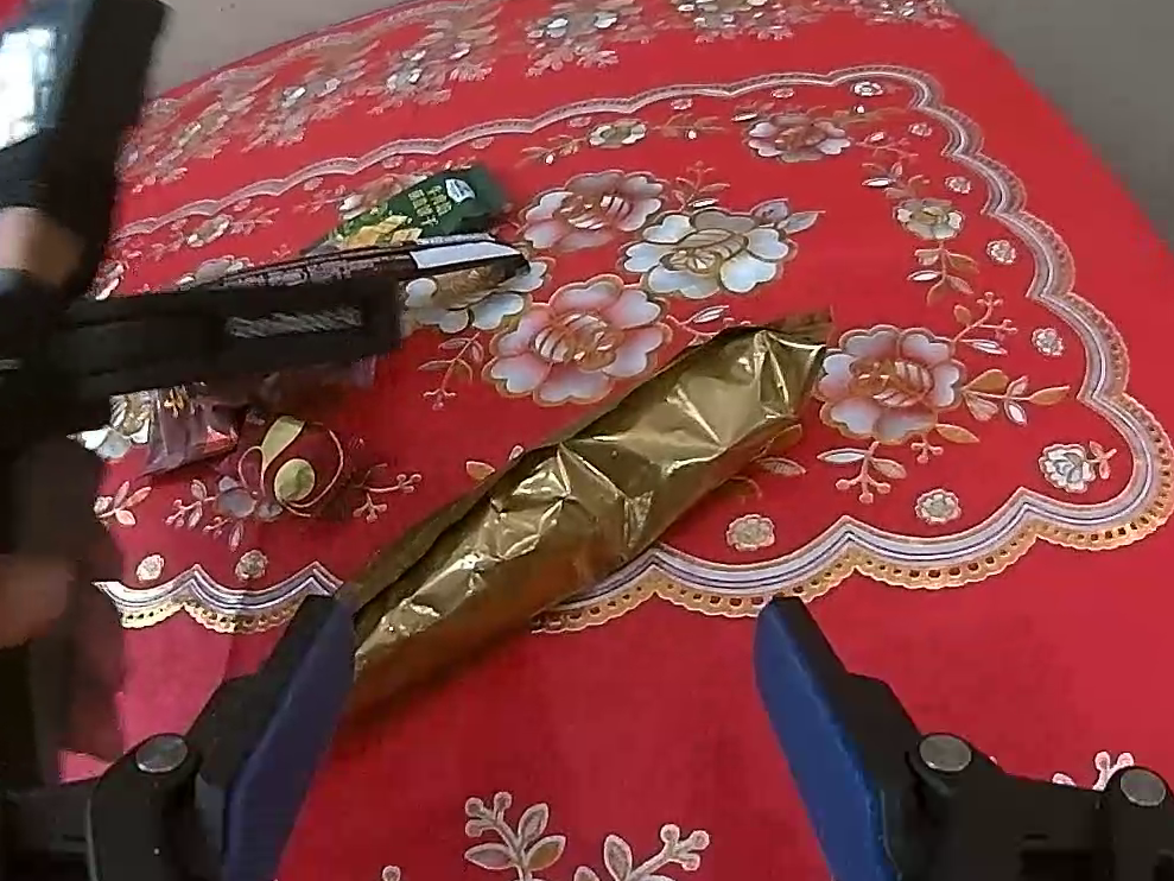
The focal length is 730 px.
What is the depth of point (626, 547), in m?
0.183
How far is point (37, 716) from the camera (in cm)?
11.9
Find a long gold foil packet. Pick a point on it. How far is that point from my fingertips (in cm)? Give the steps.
Where the fingertips would meet: pixel (558, 614), depth ≈ 12.9 cm
Long gold foil packet: pixel (597, 492), depth ≈ 18.0 cm
Forward = object depth − fingertip depth = 18.0 − 12.9 = 5.1 cm
Right of the fingertips ≈ 1.0 cm
Down from the fingertips ≈ -1.7 cm
Distance = √(forward² + right² + down²) = √(5.1² + 1.0² + (-1.7)²) = 5.5 cm
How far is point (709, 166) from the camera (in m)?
0.295
